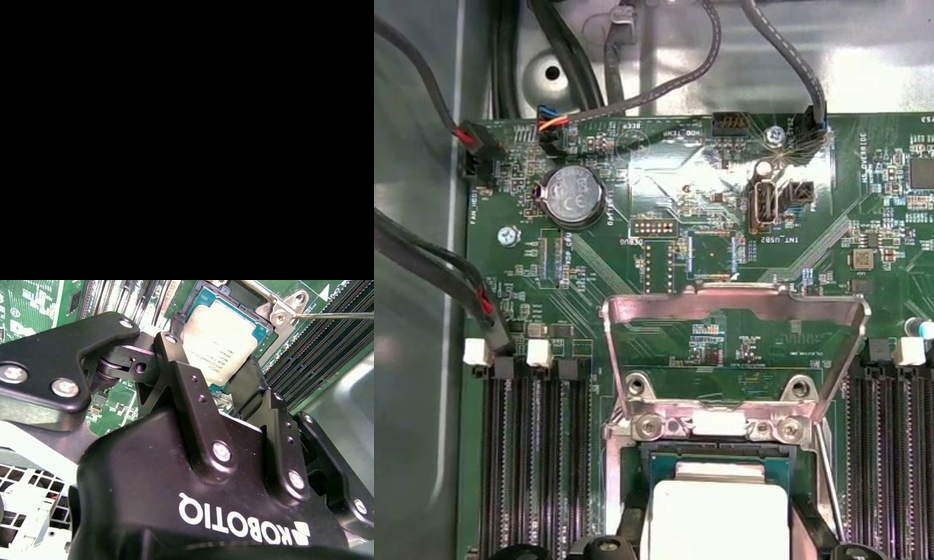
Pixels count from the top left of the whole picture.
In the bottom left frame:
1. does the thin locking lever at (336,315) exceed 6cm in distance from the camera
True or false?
True.
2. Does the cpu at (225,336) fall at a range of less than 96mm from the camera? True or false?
False.
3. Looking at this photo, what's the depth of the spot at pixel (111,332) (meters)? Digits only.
0.087
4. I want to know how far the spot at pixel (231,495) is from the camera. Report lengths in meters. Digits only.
0.061
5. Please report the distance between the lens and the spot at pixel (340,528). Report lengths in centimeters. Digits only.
7.3
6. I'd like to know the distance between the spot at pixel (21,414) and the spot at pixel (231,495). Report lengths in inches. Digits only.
2.2
